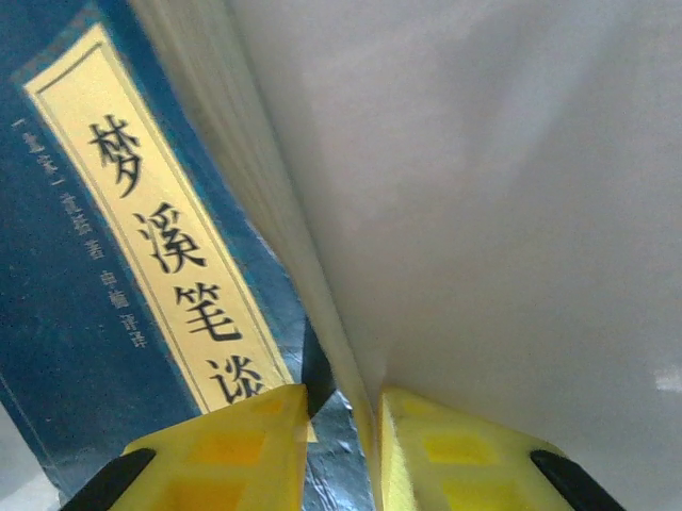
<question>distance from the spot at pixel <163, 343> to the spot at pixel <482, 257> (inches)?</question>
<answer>about 2.9 inches</answer>
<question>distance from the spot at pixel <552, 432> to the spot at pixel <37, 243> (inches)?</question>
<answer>about 4.9 inches</answer>
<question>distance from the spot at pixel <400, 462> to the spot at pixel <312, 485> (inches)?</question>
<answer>about 1.7 inches</answer>
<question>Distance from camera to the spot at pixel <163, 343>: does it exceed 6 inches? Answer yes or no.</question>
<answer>no</answer>
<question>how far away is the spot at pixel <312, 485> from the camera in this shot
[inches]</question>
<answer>about 3.9 inches</answer>
